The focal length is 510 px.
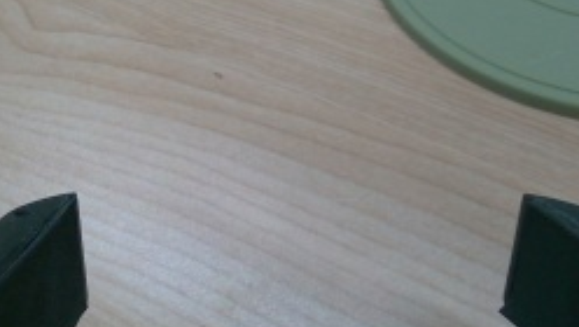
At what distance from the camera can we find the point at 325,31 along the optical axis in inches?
7.24

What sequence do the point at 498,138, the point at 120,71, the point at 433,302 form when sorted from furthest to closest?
1. the point at 120,71
2. the point at 498,138
3. the point at 433,302

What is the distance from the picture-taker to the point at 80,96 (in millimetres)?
172

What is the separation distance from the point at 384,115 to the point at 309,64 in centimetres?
3.2

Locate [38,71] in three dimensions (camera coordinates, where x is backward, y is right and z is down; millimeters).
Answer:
(-180, -92, -34)

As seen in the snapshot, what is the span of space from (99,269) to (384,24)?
12.6cm

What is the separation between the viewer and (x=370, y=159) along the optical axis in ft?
0.504

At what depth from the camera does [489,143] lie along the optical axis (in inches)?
6.12

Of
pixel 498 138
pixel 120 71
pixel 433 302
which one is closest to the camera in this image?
pixel 433 302

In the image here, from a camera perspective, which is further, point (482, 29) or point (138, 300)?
point (482, 29)

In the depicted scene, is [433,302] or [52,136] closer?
[433,302]

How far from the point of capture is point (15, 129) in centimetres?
16.5

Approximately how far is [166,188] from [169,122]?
0.025 meters

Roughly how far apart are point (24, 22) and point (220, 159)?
0.353ft

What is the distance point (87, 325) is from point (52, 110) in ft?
0.258

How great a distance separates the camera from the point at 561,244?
0.273 feet

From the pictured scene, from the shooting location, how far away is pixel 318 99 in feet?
0.548

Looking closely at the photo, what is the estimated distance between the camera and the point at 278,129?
6.34 inches

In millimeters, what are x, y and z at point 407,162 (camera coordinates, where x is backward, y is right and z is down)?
(-153, 34, 0)

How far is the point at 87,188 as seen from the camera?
0.152 m

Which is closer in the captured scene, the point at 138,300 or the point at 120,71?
the point at 138,300

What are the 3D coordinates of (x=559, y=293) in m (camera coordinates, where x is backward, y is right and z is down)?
(-0.084, 0.043, 0.021)

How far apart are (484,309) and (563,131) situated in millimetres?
63
